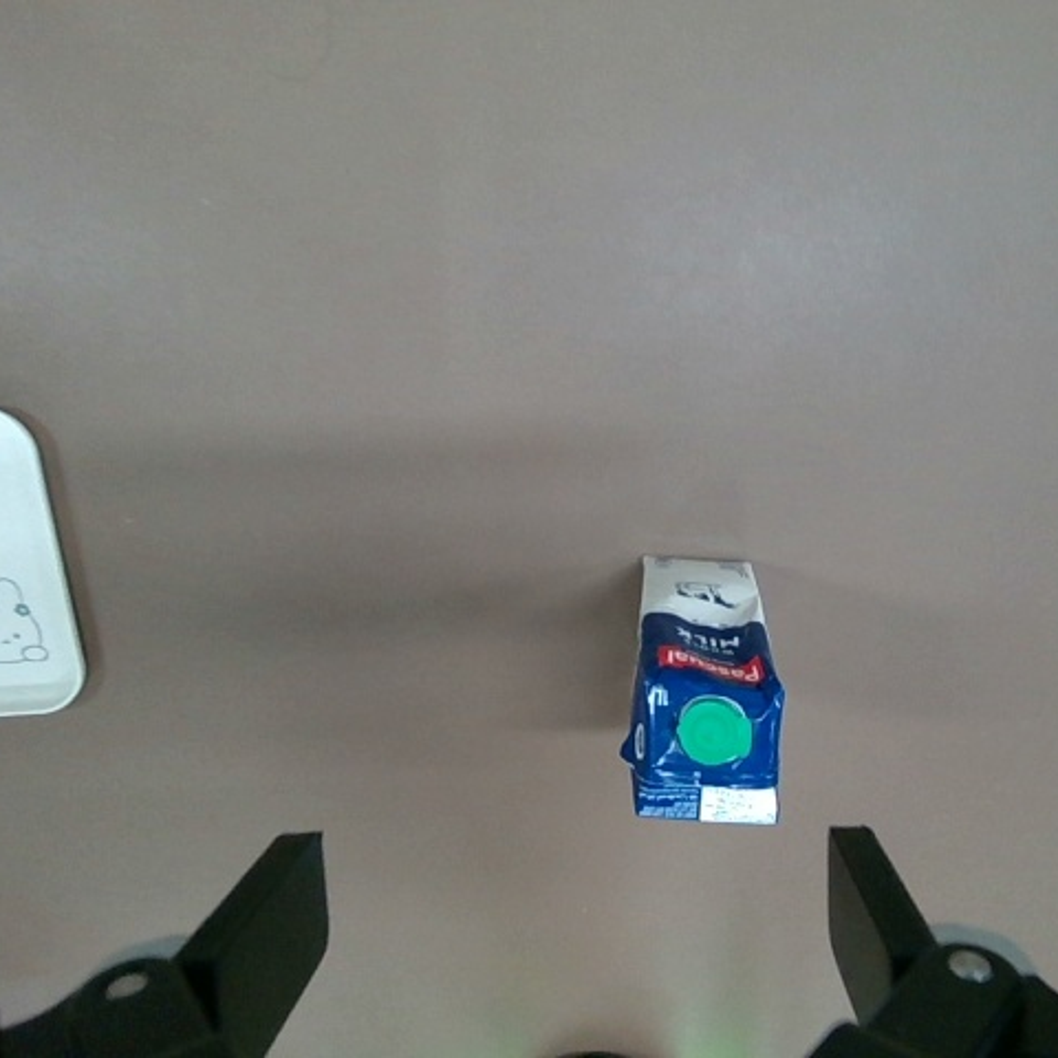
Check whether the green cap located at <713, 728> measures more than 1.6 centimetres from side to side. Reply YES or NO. YES
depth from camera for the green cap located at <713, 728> 40.5 centimetres
